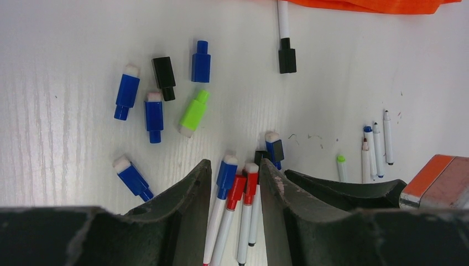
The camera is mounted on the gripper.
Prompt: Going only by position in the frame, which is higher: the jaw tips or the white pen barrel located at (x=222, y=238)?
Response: In the frame, the jaw tips appear higher than the white pen barrel located at (x=222, y=238).

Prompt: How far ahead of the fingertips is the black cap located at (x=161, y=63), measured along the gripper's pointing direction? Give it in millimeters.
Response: The black cap located at (x=161, y=63) lies ahead of the gripper tips, along the gripper axis, by 76 mm.

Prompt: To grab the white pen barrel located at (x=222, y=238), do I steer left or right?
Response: To grasp the white pen barrel located at (x=222, y=238), the jaws have to slide left.

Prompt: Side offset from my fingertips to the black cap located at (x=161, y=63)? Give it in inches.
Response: Centering the tool tip on the black cap located at (x=161, y=63) calls for a sideways translation of 2.2 in to the left.

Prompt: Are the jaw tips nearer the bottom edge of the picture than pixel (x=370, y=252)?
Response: No.

